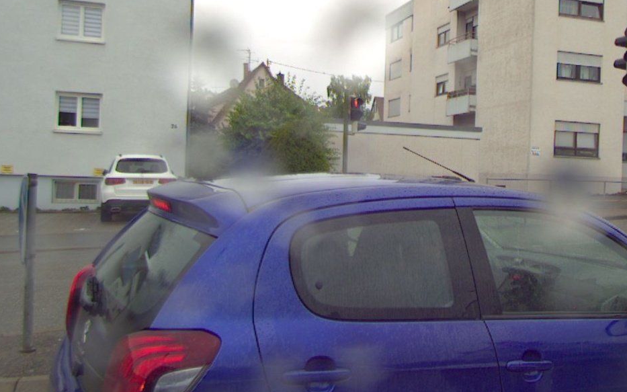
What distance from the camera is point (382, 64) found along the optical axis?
169ft

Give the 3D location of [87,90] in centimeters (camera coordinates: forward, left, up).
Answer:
(2048, 675, 308)

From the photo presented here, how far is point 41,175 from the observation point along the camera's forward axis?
2019 centimetres

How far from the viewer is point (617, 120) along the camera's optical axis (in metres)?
29.7

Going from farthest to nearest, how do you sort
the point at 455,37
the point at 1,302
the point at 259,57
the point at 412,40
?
the point at 259,57
the point at 412,40
the point at 455,37
the point at 1,302

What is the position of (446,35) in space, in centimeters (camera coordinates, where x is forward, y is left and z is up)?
(3535, -729, 839)

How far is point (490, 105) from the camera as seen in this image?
3145 cm

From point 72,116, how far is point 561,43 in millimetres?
20546

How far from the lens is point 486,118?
31.8 m

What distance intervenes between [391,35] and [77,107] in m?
33.3

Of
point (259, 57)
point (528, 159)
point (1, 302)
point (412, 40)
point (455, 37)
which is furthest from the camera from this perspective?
point (259, 57)

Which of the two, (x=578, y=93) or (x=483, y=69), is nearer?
(x=578, y=93)

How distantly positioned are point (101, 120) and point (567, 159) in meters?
19.8

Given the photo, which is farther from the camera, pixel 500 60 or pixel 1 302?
pixel 500 60

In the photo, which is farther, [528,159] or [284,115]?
[528,159]

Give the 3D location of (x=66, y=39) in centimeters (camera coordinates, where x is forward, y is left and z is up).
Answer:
(2012, 728, 447)

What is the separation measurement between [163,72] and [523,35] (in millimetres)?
16415

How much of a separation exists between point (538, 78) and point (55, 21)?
19519 mm

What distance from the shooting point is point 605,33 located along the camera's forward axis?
2928 centimetres

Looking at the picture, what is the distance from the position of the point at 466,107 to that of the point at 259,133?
19.8 metres

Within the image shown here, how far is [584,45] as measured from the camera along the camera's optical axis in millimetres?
29052

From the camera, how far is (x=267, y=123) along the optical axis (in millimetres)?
17661

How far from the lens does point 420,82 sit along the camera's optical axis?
3966 cm
